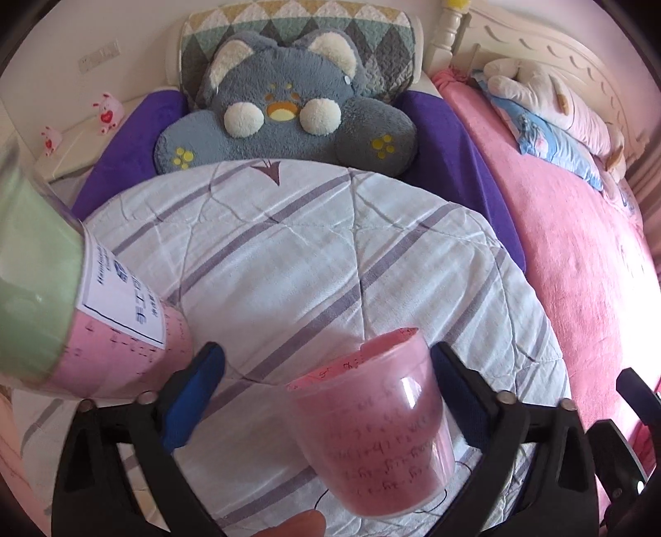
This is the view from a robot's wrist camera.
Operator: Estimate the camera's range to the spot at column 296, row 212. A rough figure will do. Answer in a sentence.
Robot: In this image, the depth of the spot at column 296, row 212 is roughly 6 inches.
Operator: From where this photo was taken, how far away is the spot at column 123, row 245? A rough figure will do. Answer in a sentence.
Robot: The depth of the spot at column 123, row 245 is 6 inches.
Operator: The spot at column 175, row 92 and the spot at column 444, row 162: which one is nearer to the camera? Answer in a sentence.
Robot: Of the spot at column 175, row 92 and the spot at column 444, row 162, the camera is closer to the spot at column 444, row 162.
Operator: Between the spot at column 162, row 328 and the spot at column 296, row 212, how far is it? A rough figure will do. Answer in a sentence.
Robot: The straight-line distance between the spot at column 296, row 212 and the spot at column 162, row 328 is 4 inches.
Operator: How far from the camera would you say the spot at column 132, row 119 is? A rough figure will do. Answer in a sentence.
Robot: The spot at column 132, row 119 appears at a camera distance of 17 inches.
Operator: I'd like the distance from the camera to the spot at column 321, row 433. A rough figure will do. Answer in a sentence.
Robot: The camera depth at the spot at column 321, row 433 is 3 inches.
